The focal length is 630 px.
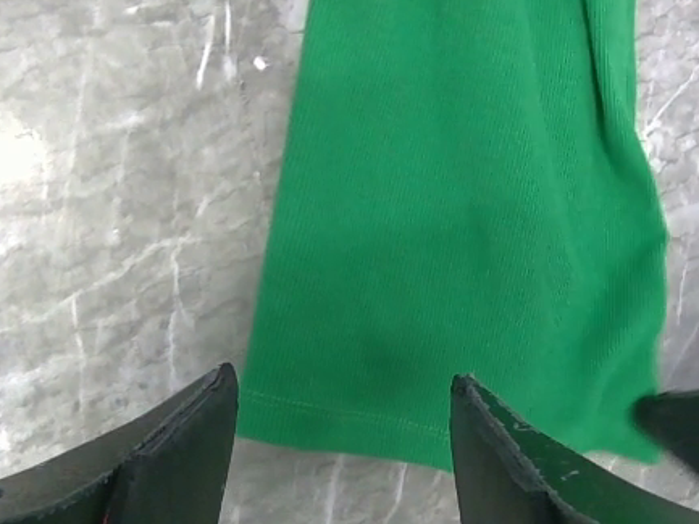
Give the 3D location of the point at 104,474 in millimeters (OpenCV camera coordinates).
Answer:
(-33, 28, 83)

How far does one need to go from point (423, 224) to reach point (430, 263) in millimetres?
15

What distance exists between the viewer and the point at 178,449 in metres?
0.103

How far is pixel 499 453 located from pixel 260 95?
0.164 meters

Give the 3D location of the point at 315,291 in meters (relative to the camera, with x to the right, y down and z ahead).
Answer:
(-0.012, 0.011, 0.229)

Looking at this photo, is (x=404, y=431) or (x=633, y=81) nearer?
(x=404, y=431)

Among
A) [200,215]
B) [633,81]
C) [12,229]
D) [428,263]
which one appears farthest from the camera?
[633,81]

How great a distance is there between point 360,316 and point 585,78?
0.136 m

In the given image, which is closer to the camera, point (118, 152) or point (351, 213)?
point (118, 152)

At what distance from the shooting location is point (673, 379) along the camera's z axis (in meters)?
0.298

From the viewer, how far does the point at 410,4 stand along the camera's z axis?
0.782 ft

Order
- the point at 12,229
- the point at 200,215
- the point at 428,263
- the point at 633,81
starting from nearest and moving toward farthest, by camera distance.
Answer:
the point at 12,229 → the point at 200,215 → the point at 428,263 → the point at 633,81

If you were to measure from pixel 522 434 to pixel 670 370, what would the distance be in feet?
0.767

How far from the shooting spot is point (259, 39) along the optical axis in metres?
0.223

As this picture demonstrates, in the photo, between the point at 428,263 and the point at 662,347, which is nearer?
the point at 428,263

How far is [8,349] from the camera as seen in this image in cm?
19.7

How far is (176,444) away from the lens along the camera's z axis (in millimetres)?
103

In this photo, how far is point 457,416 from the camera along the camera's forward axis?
0.137 m

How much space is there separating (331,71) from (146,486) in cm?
17.4

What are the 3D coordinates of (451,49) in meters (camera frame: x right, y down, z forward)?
(0.038, -0.078, 0.239)

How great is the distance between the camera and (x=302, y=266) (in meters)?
0.227

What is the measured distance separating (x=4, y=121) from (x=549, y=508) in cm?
19.2

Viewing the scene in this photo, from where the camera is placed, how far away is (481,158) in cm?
24.2
